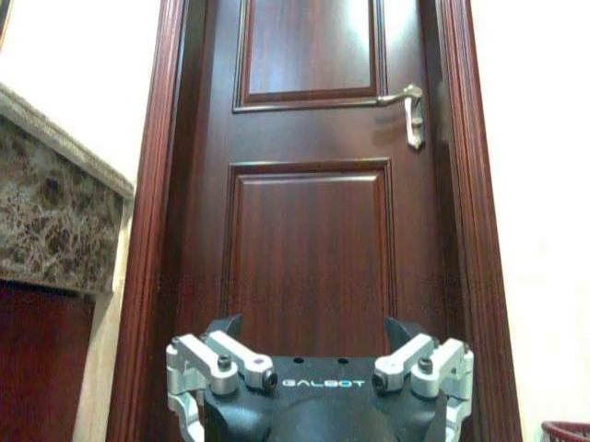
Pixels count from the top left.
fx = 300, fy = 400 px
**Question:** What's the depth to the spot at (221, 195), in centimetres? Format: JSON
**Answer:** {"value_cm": 82.4}

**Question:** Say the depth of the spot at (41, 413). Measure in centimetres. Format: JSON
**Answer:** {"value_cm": 55.4}

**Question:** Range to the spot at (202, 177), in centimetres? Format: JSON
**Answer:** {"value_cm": 84.3}

